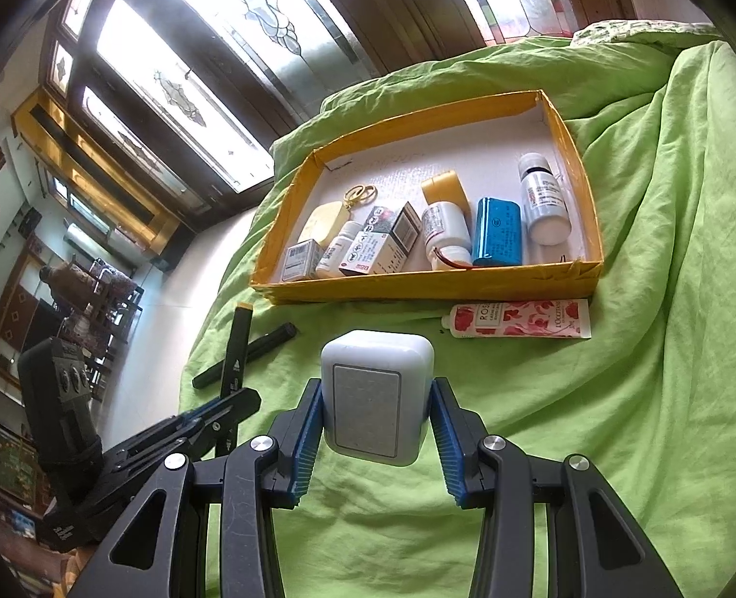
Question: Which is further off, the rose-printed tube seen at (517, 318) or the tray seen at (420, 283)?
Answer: It would be the tray.

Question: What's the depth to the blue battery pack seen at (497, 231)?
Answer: That's 19.4 centimeters.

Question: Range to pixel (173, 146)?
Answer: It's roughly 146.1 centimeters from the lens.

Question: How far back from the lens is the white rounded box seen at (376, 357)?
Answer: Close to 9.5 centimeters.

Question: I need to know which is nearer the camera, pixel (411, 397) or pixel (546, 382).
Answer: The closer one is pixel (411, 397).

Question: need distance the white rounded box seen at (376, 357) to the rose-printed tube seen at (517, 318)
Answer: ~11.9 centimeters

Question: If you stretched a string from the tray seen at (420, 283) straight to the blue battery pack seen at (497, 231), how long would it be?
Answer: It's about 6.8 centimeters.

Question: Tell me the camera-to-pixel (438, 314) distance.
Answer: Depth: 21.6 centimeters.

